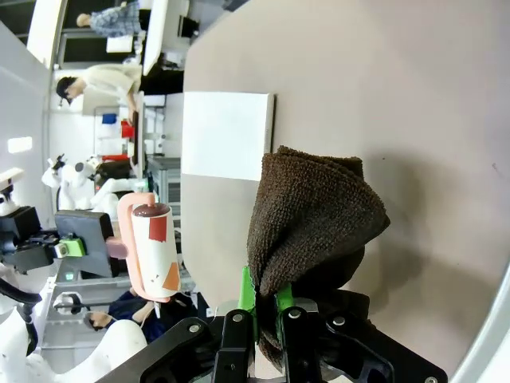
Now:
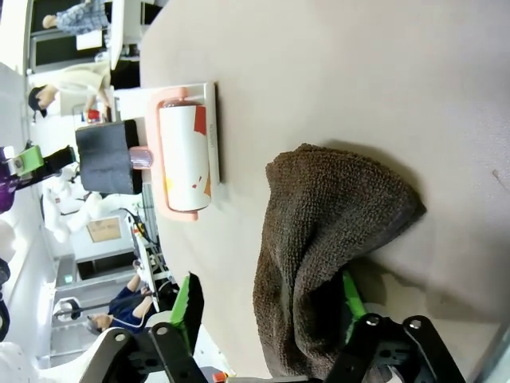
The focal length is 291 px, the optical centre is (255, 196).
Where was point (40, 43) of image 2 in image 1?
[70, 40]
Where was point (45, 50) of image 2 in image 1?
[75, 48]
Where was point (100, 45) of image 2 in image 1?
[129, 50]
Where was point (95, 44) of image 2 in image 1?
[124, 49]
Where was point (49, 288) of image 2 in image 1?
[48, 282]
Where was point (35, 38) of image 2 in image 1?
[66, 35]
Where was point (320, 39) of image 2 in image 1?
[375, 70]
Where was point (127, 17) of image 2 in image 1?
[166, 26]
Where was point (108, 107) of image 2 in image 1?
[135, 111]
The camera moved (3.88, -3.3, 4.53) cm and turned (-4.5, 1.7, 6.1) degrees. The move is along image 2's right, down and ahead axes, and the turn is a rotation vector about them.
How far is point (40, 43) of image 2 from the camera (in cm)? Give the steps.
Match in image 1: (70, 40)
Lens distortion: too large to triangulate
Depth by eye ~ 320.6 cm
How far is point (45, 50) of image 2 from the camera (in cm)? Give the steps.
Match in image 1: (75, 48)
Lens distortion: too large to triangulate
Depth by eye ~ 332.4 cm
